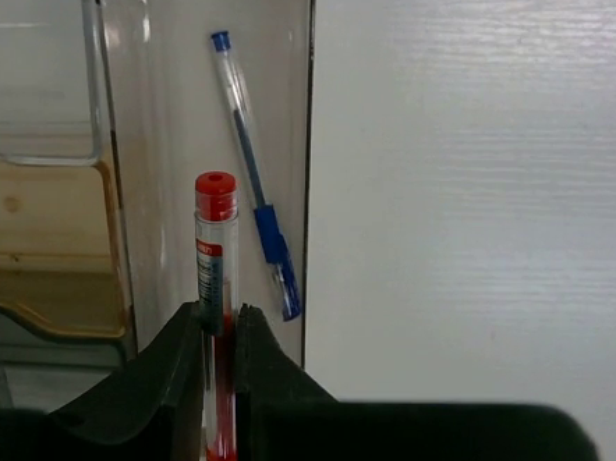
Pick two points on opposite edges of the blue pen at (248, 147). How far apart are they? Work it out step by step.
Physical size ≈ 14.6 cm
Edges: (219, 33), (292, 317)
Apparent size = √((292 − 219)² + (317 − 33)²) = 293 px
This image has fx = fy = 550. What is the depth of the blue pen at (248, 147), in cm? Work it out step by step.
Depth = focal length × physical size ÷ apparent size = 550 × 14.6 ÷ 293 = 27.4 cm
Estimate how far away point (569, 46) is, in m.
0.233
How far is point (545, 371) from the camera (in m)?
0.294
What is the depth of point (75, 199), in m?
0.288
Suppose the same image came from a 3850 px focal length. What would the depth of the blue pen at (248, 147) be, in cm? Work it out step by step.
Depth = focal length × physical size ÷ apparent size = 3850 × 14.6 ÷ 293 = 191.8 cm
